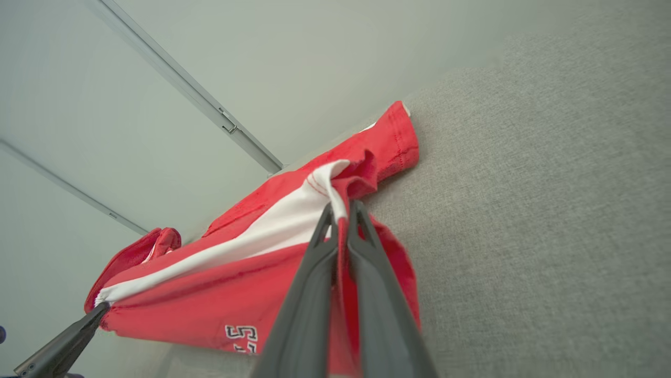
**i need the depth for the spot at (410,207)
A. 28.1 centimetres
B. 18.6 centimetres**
B.

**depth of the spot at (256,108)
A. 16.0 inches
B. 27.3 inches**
B.

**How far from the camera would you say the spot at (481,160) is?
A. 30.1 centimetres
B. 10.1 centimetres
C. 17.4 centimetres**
C.

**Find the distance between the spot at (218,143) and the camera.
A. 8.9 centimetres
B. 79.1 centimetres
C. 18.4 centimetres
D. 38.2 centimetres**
B.

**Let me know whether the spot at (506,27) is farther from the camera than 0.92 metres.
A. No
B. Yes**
A.

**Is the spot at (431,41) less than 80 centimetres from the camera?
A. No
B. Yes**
B.

